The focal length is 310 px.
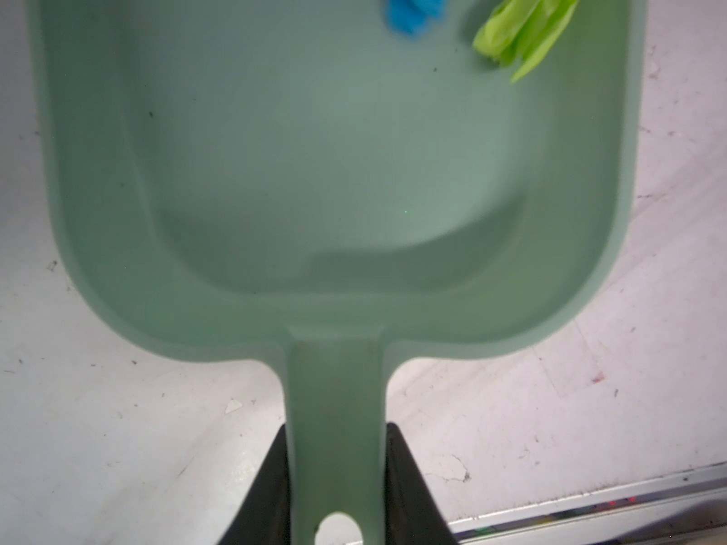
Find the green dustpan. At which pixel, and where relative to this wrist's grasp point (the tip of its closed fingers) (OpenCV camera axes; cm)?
(337,165), offset (0.0, -8.2, 0.3)

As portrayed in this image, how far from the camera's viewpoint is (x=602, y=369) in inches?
5.31

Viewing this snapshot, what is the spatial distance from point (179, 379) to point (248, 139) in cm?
10.0

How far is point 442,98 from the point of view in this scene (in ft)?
0.308

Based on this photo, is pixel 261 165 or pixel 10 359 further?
pixel 10 359

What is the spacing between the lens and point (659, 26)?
0.307 feet

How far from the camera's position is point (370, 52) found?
0.294ft

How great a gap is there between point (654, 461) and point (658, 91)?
15.0 cm

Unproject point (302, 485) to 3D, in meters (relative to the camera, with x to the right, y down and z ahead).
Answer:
(-0.015, 0.048, 0.074)

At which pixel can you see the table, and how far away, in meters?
[7,330], 0.117 meters

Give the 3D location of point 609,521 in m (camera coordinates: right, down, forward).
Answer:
(0.127, 0.121, 0.172)

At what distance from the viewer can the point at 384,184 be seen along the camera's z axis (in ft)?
0.325

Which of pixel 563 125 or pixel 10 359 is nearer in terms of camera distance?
pixel 563 125

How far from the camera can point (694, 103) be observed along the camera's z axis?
0.332ft

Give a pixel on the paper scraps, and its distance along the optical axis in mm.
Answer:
[526, 33], 86 mm

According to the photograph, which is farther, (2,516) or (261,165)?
(2,516)

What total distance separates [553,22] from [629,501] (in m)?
0.207

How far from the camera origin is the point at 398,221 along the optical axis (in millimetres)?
102

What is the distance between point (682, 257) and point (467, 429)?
101mm

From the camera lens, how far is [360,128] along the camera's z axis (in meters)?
0.095
